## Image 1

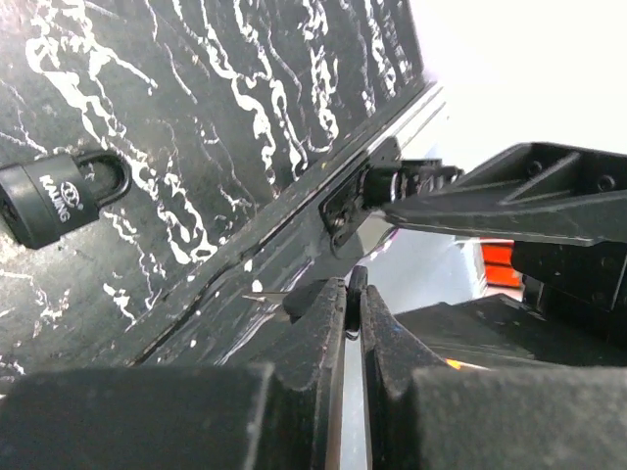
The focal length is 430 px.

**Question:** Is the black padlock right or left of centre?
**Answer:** Left

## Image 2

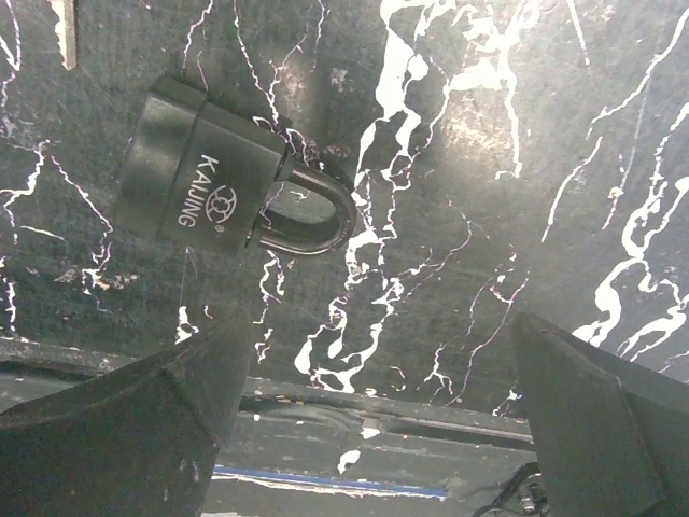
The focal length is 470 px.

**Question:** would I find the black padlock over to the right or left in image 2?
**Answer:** Left

